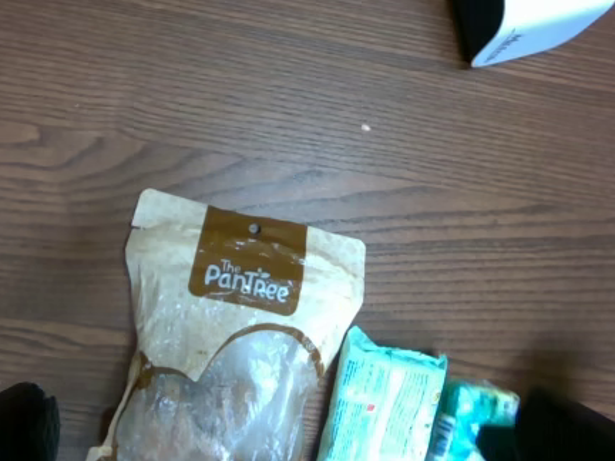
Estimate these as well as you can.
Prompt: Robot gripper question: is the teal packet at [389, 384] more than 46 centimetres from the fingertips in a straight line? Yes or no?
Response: No.

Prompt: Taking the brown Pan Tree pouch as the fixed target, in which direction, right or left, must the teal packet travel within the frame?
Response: left

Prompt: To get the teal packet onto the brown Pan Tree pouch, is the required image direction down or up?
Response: up

